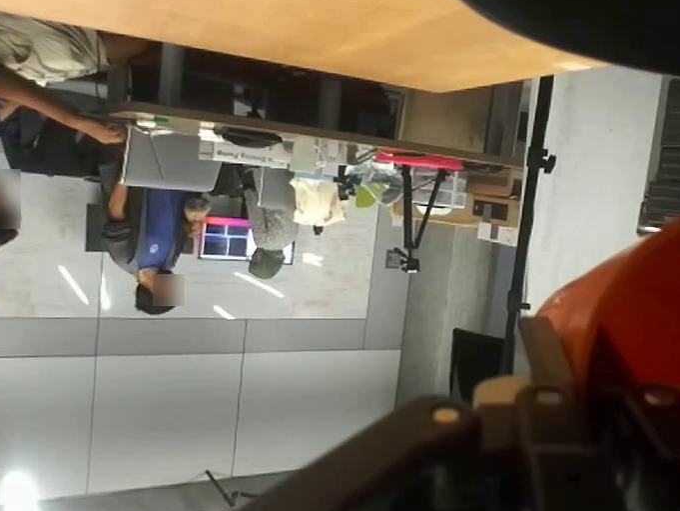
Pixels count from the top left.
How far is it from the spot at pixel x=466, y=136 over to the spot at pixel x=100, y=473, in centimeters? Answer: about 362.1cm
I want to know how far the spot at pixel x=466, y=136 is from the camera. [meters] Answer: about 3.091m
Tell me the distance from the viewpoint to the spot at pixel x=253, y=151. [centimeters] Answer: about 274.4cm
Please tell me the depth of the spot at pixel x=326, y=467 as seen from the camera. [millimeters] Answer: about 106mm
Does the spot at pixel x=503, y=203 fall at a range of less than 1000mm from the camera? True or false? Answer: false
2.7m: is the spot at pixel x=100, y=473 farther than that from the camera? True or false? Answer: true
